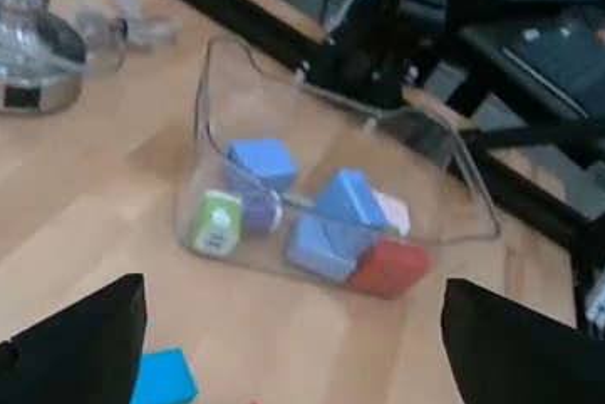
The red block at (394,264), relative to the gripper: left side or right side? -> I'm going with right.
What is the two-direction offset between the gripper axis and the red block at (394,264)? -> The sideways and vertical offset from the gripper's axis to the red block at (394,264) is 0.116 meters to the right and 0.145 meters down.
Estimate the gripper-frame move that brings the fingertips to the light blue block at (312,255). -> Move the gripper 0.045 meters to the right, 0.130 meters down and 0.297 meters forward.
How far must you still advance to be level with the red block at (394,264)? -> The red block at (394,264) is 0.312 meters ahead.
